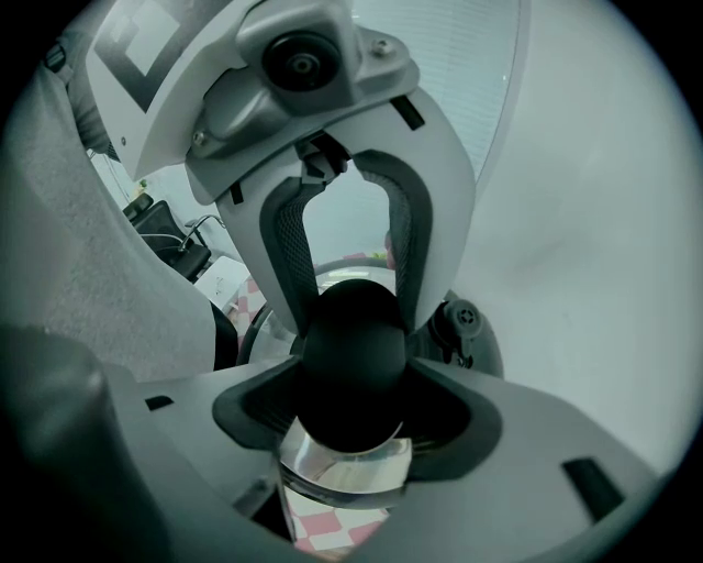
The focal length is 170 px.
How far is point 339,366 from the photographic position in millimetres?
73

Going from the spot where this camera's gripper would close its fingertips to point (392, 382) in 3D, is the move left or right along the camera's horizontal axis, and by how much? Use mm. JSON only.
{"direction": "right", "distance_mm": 25}

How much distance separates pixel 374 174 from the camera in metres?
0.070

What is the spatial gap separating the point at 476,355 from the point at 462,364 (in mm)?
12

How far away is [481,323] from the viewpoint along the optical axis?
0.092 meters

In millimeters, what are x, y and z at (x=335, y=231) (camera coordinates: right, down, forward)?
(-76, -210, 711)

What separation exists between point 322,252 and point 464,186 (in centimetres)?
82.1

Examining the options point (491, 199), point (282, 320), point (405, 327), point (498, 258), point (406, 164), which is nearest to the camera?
point (406, 164)

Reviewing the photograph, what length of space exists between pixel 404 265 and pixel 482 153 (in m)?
0.504

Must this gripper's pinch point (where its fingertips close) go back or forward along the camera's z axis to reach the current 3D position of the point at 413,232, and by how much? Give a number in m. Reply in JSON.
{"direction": "back", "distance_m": 0.028}

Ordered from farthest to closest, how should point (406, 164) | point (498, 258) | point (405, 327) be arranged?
point (498, 258) → point (405, 327) → point (406, 164)

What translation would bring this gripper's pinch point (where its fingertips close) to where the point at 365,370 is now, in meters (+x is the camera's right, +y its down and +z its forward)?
(0.013, -0.011, -0.035)

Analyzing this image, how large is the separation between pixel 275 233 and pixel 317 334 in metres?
0.061

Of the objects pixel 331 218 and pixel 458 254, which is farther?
pixel 331 218

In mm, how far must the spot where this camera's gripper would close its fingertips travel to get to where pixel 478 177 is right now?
554

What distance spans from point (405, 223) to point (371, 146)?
4.3cm

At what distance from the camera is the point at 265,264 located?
94 mm

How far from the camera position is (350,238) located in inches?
28.00

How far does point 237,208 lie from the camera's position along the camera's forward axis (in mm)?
78

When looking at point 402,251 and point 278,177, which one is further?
point 402,251

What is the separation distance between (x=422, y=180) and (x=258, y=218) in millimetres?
83

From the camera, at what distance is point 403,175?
0.065 metres

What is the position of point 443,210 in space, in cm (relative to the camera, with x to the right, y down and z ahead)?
(4.2, -3.2, 6.9)

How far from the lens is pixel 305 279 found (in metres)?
0.114

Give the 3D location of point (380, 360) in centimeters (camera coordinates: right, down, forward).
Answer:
(1.3, 3.8, 7.4)

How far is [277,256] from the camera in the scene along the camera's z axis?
94 millimetres

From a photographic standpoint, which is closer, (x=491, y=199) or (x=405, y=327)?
(x=405, y=327)
